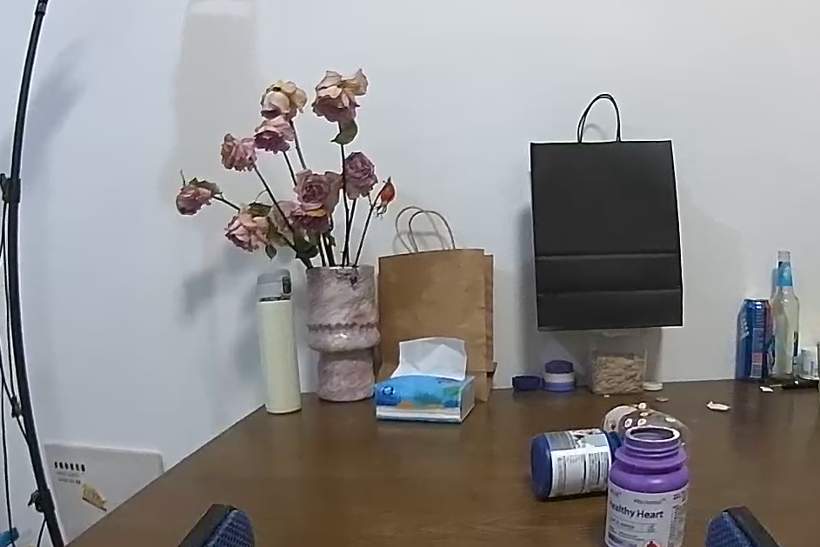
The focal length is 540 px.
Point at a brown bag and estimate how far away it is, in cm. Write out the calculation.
Position in the image: (430, 292)
Edge pixels: (378, 303), (492, 303)
Apparent size = 492 - 378 = 114 px
True size: about 21.0 cm
Distance from the camera = focal length * true size / apparent size = 540 * 21.0 / 114 = 99.5 cm
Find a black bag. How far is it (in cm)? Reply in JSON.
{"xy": [604, 202], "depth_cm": 85.8}
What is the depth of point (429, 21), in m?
0.91
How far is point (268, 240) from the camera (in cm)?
82.7
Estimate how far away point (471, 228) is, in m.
0.98
